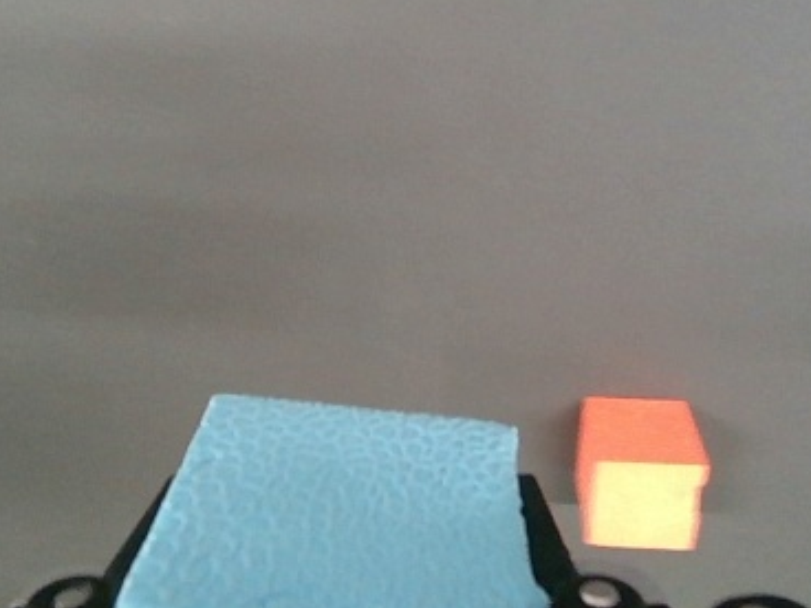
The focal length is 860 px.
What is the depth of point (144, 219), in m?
0.50
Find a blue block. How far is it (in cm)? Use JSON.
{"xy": [329, 593], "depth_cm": 11.4}
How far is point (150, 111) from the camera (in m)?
0.48
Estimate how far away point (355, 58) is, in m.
0.45
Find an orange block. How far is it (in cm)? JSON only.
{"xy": [642, 461], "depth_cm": 47.6}
